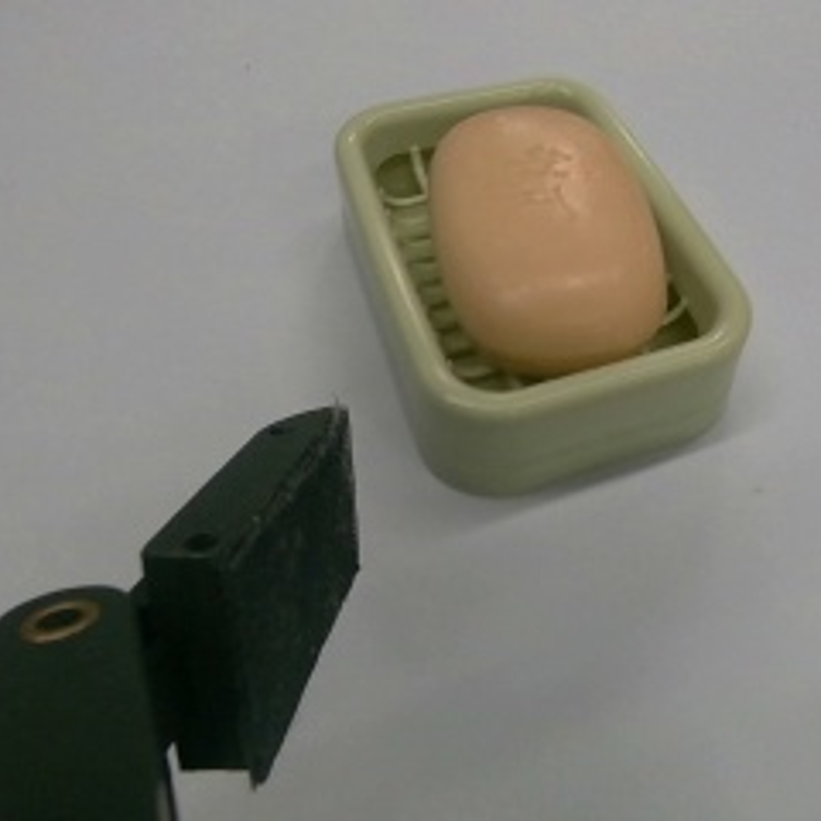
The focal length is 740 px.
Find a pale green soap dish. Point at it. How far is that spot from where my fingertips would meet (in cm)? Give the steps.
Where the fingertips would meet: pixel (594, 453), depth ≈ 11.2 cm
Pale green soap dish: pixel (514, 436), depth ≈ 16.1 cm
Forward = object depth − fingertip depth = 16.1 − 11.2 = 4.9 cm
Right of the fingertips ≈ -1.3 cm
Down from the fingertips ≈ -0.1 cm
Total distance = √(forward² + right² + down²) = √(4.9² + (-1.3)² + (-0.1)²) = 5.1 cm
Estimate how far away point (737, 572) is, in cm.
16.9
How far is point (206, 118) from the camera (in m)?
0.26
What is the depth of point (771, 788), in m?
0.14
